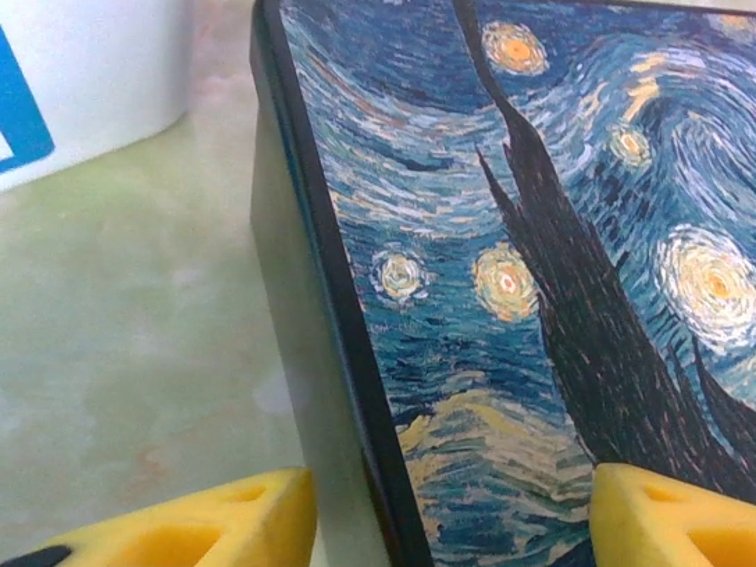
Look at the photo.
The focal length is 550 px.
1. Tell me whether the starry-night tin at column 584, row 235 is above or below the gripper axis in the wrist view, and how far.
1.0 inches up.
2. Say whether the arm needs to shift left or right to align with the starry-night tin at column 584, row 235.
Right.
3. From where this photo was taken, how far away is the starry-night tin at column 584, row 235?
Approx. 4.7 inches.
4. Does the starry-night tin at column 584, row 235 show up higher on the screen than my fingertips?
Yes.
